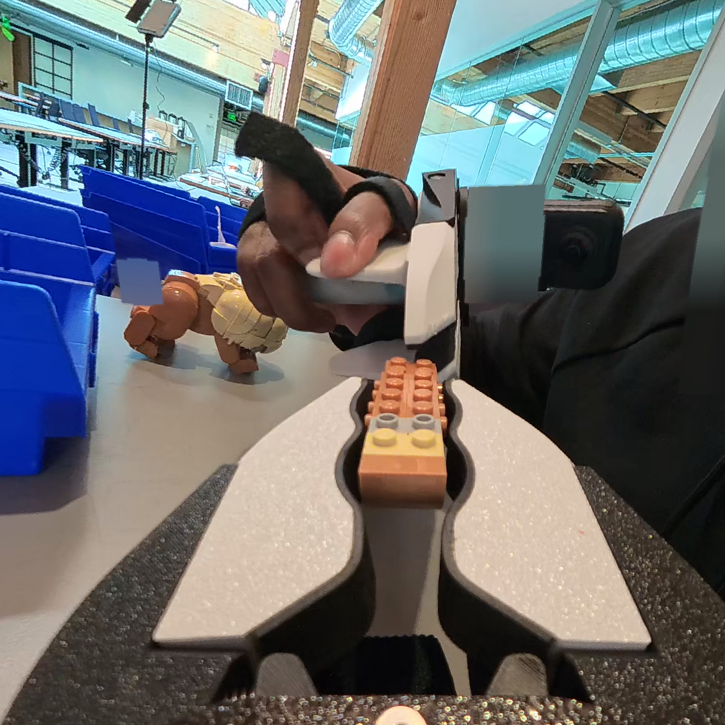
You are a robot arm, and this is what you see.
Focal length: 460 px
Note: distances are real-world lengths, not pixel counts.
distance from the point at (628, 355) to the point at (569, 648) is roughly 30.2 centimeters
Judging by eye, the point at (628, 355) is 30.6 centimeters from the camera.
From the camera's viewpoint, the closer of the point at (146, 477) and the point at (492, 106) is the point at (146, 477).
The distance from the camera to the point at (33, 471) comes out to 24.4 centimeters.
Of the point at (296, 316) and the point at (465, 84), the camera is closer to the point at (296, 316).
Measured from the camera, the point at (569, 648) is 5.4 centimeters away.
